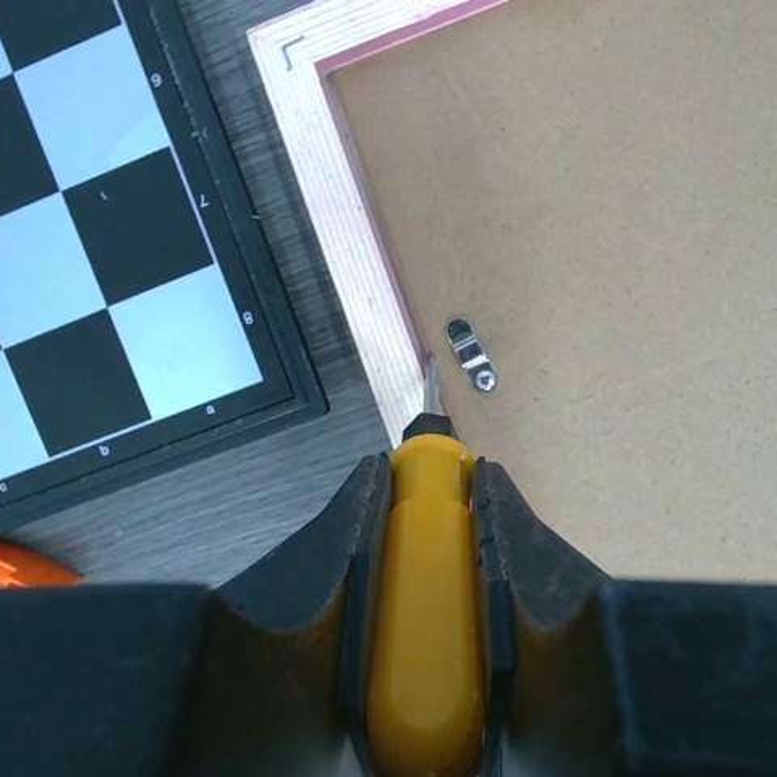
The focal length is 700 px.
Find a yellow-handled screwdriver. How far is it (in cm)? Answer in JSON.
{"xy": [424, 565], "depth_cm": 9.0}
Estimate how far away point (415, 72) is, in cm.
19.9
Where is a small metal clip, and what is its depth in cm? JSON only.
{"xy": [470, 353], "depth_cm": 20.6}
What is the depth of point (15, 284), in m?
0.20
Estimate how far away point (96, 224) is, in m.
0.20
